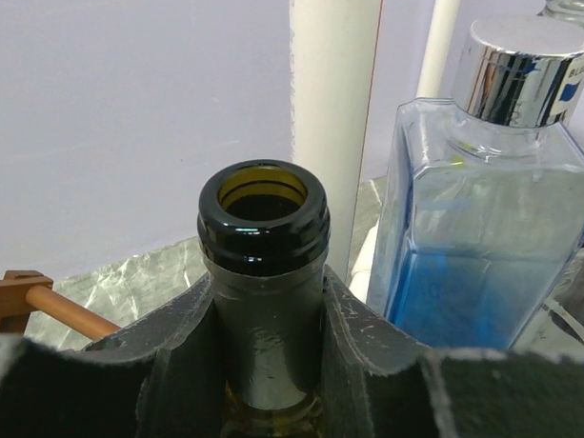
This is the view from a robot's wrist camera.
### Depth reading at the blue bottle at (482, 220) (inches)? Digits only.
5.3

### The surface at (407, 128) farther than the surface at (494, 390) by (inches)? Digits only.
4.6

### distance camera the surface at (242, 141)
Give it in inches. Digits only.
17.9

### Give the depth of the surface at (213, 287) relative to the camera. Give it in inches. Digits only.
4.0

### Depth reading at the surface at (471, 311) (inches)? Digits only.
6.5

### Camera-to-surface at (297, 349) range (inches)? Digits only.
4.3

### Less than 9 inches from the camera: is that where the surface at (129, 320) is?
no

